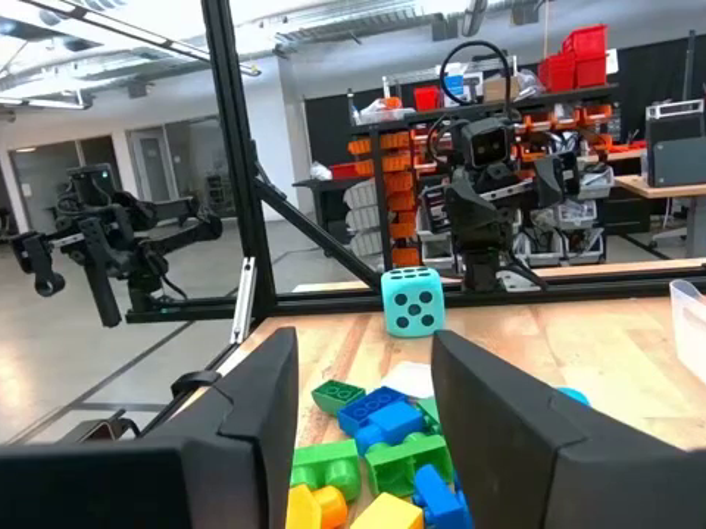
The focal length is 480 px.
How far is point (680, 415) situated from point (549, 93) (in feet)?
6.414

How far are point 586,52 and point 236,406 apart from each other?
7.712 feet

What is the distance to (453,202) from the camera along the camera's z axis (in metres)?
0.565

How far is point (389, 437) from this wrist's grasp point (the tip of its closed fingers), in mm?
309

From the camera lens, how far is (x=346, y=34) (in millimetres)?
4941

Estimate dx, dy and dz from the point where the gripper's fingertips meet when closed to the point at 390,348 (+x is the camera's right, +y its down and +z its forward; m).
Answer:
(0.044, 0.091, 0.515)

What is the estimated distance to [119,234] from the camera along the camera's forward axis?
752 millimetres

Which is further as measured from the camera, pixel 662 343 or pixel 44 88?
pixel 44 88

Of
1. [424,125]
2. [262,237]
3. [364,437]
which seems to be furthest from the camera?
[424,125]

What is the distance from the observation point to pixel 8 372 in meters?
2.875

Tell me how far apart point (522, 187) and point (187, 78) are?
5.364 meters

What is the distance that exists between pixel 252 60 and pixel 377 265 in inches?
131.71

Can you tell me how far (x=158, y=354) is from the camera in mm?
2927

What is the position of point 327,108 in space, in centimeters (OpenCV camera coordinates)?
(-26.9, -159.0, 482.8)

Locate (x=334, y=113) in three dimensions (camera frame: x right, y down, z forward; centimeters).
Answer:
(-19.4, -152.6, 481.9)

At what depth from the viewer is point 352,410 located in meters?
0.440

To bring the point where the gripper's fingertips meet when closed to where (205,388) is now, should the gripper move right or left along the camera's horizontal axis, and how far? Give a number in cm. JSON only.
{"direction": "left", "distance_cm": 18.7}

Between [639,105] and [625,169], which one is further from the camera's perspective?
[639,105]

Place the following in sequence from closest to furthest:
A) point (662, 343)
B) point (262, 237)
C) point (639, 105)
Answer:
point (662, 343), point (262, 237), point (639, 105)

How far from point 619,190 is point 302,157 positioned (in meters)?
3.379

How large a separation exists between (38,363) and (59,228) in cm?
285.7

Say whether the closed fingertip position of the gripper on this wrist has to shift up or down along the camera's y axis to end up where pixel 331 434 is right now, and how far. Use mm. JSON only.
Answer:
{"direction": "down", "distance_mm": 142}

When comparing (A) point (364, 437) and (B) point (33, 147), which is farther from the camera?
(B) point (33, 147)

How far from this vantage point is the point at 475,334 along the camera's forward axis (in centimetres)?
64.1

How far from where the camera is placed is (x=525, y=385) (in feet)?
0.255

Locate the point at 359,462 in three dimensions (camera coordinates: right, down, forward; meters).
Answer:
(0.005, 0.163, 0.391)

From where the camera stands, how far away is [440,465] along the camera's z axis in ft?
1.192
